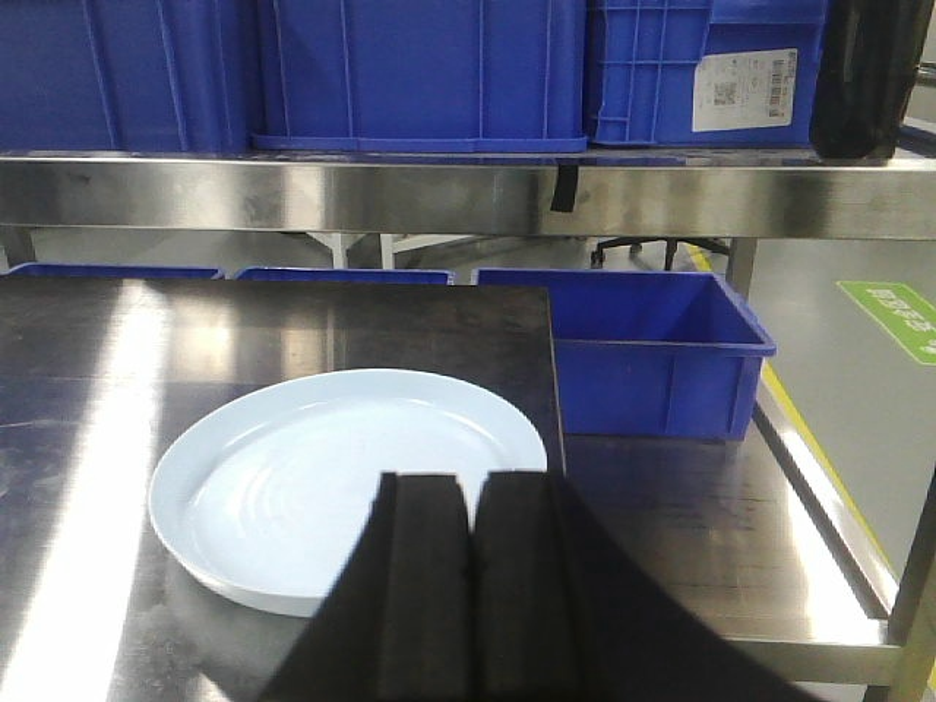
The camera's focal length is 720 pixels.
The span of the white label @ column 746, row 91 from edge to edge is 3.9 in.
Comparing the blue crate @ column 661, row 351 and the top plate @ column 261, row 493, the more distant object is the blue crate.
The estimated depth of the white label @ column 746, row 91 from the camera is 28.8 in.
